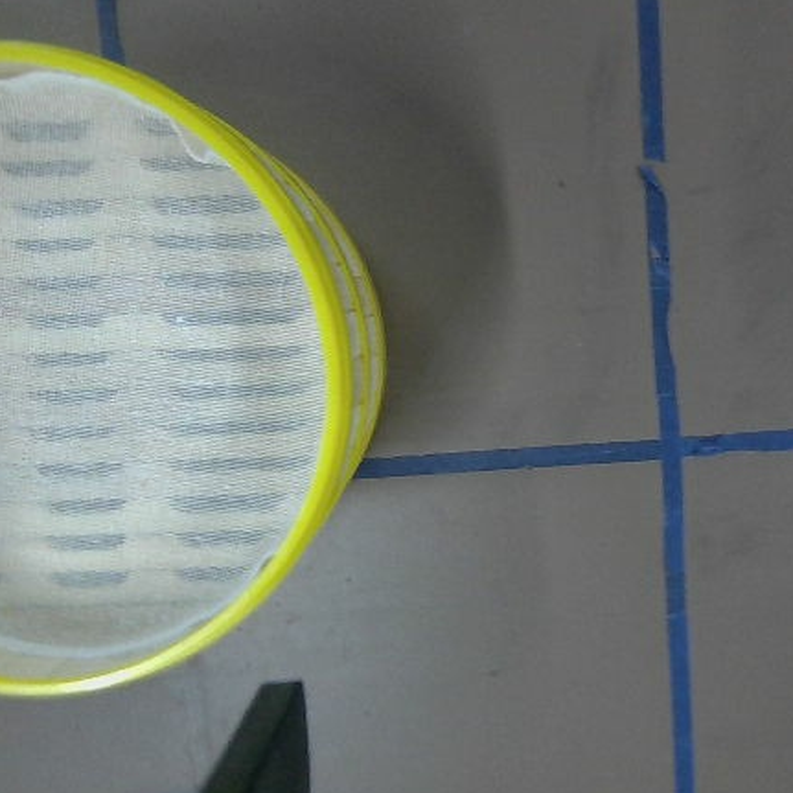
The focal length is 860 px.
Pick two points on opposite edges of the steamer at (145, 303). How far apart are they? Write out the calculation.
Actual size ≈ 20.1 cm
Opposite edges: (145, 76), (145, 676)
Apparent size = 676 - 76 = 600 px
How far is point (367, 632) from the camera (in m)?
0.427
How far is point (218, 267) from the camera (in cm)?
31.4
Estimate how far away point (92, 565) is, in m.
0.331
